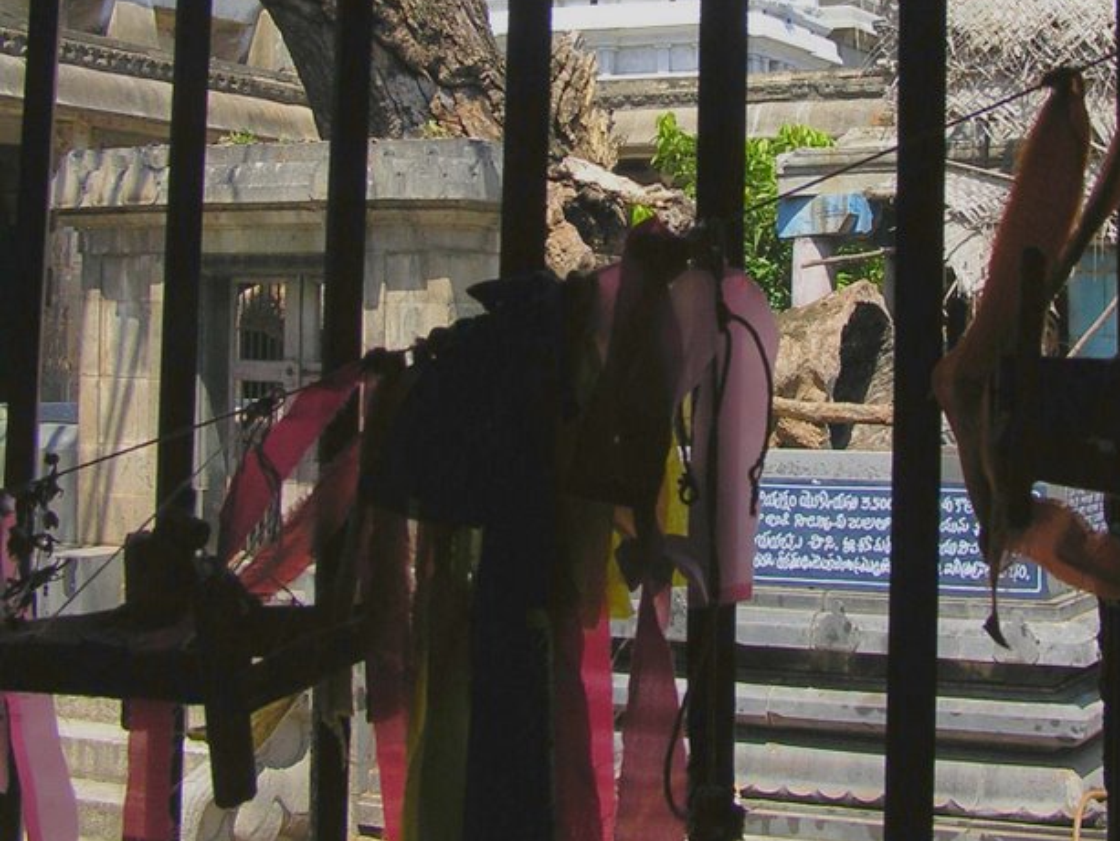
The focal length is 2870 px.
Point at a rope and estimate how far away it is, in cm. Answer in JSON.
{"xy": [930, 136], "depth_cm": 202.2}
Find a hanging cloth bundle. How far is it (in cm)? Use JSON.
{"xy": [541, 637], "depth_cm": 202.3}
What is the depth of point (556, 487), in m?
2.027
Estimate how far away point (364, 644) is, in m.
2.100
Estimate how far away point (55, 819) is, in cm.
223.3
